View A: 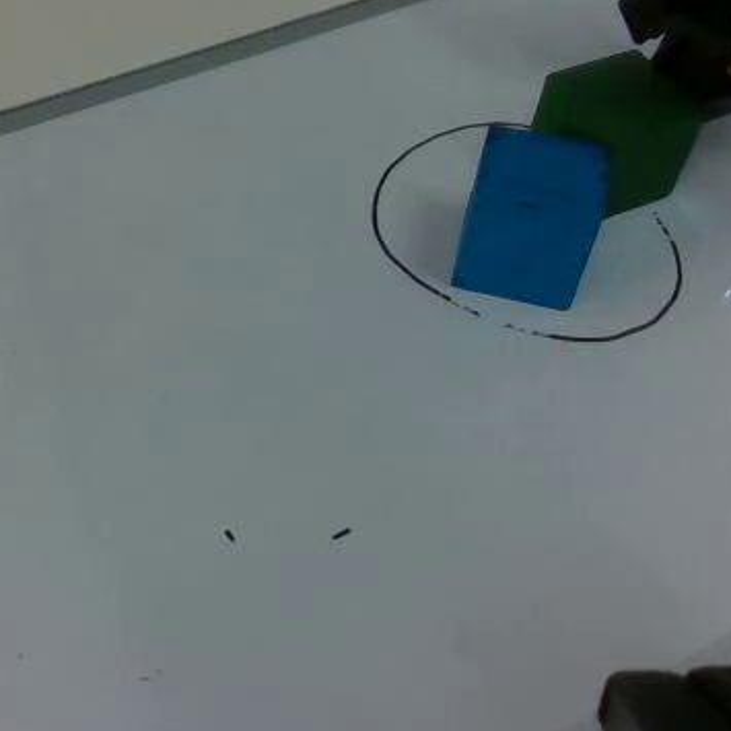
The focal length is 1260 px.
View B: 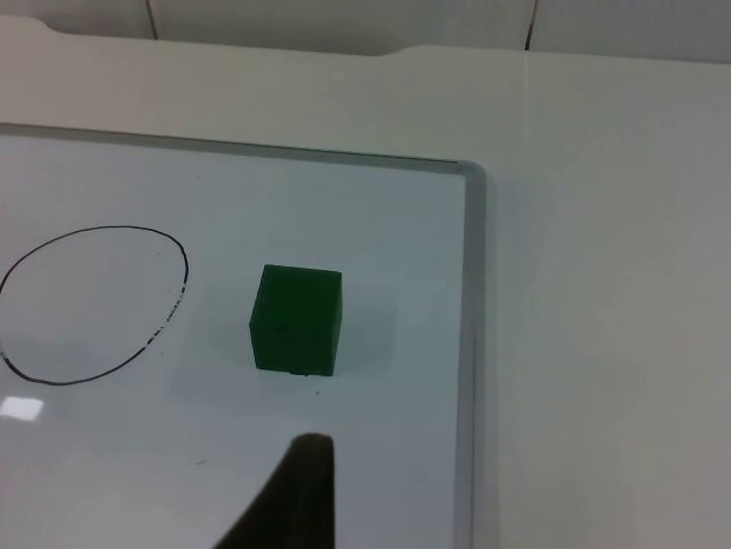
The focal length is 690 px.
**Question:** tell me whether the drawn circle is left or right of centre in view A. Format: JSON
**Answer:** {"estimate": "right"}

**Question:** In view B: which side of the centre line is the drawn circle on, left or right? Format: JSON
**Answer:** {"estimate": "left"}

